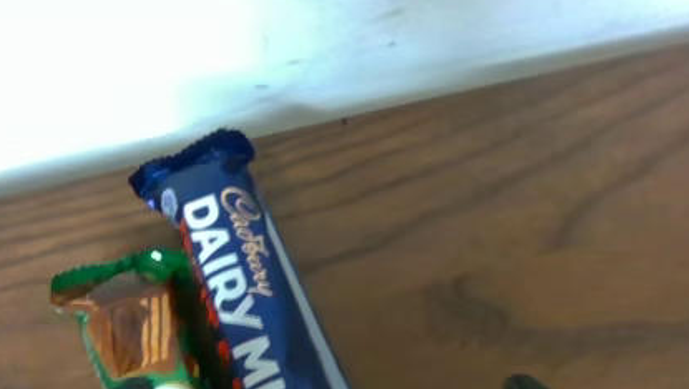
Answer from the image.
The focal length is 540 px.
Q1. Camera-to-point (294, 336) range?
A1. 137 mm

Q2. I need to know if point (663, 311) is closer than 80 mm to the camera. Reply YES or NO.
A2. NO

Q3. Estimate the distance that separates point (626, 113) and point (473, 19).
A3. 63 mm

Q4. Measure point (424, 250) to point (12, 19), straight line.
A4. 139 mm

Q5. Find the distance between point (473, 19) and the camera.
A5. 191 mm

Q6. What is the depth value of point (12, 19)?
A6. 150 mm

